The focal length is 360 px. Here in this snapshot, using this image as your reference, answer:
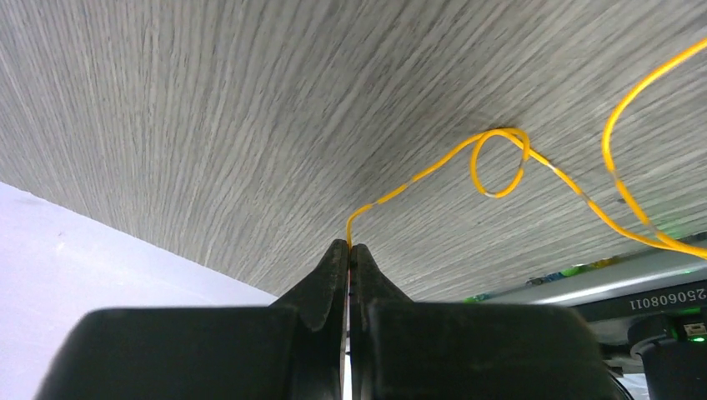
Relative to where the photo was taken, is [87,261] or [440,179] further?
[87,261]

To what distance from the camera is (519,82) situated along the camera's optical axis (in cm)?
9.0

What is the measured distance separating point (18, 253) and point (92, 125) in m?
0.24

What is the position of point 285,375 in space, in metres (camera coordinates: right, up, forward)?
(-0.007, -0.017, 0.035)

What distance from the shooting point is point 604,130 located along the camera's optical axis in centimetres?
9.4

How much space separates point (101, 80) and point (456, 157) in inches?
5.07

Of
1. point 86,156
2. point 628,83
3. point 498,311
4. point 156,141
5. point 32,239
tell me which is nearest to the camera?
point 498,311

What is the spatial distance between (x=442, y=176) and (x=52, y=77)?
15.0 cm

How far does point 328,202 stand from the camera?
158 mm

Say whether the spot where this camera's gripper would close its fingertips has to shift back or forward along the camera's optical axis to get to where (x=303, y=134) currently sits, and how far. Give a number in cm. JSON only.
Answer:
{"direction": "back", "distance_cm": 2.4}

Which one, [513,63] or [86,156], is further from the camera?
[86,156]

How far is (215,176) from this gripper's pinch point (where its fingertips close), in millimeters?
69

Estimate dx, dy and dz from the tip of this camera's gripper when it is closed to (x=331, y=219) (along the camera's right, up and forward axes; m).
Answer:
(-0.008, 0.010, 0.020)

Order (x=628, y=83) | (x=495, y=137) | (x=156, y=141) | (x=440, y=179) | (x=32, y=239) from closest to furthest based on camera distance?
(x=628, y=83)
(x=495, y=137)
(x=440, y=179)
(x=156, y=141)
(x=32, y=239)

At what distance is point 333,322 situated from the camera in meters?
0.07

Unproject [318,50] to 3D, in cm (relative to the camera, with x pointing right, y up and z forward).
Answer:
(-0.9, 4.1, 9.7)

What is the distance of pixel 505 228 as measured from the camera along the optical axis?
0.462 ft

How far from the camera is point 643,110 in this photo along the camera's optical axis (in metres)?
0.09

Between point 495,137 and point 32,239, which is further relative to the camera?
point 32,239

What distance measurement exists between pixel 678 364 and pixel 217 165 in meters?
0.20

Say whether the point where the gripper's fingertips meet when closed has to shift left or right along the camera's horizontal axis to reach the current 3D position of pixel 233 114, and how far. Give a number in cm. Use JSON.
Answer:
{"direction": "left", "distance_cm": 4.0}

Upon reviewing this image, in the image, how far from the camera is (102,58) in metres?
0.12

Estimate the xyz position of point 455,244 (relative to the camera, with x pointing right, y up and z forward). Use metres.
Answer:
(0.045, -0.019, 0.160)

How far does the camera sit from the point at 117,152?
168mm

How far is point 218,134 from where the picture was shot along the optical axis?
0.14 meters

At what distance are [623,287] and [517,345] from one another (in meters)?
0.16

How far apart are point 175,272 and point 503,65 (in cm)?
34.9
